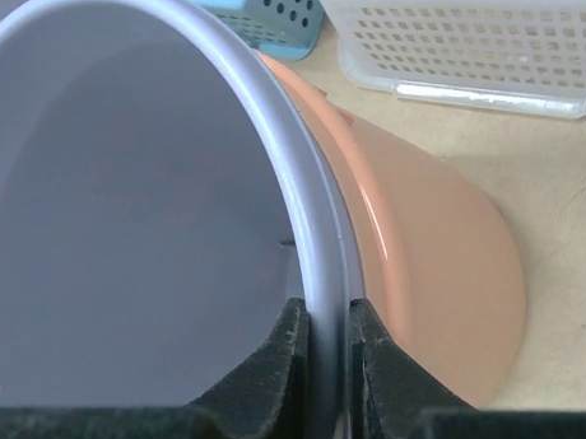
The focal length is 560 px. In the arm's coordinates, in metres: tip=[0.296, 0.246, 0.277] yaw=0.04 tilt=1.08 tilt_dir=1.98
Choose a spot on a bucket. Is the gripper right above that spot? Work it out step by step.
Bucket: pixel (156, 192)
Going straight down, the gripper lands at: (556, 297)
Offset right in the picture ≈ -0.147 m
Offset up in the picture ≈ 0.054 m
Picture right, in the arm's axes = (cos(yaw), sin(yaw)) = (cos(0.04), sin(0.04)) = (0.999, 0.040)
Picture up, in the arm's axes = (-sin(yaw), cos(yaw)) = (-0.040, 0.999)
Move = offset right · picture right + offset up · picture up = -0.147 · (0.999, 0.040) + 0.054 · (-0.040, 0.999) = (-0.149, 0.048) m
Goal = tip + move = (0.296, 0.246) + (-0.149, 0.048) = (0.147, 0.294) m
Length of the move = √((-0.149)² + 0.048²) = 0.157 m
Lined up (within 0.02 m)? 0.157 ≥ 0.02, so no
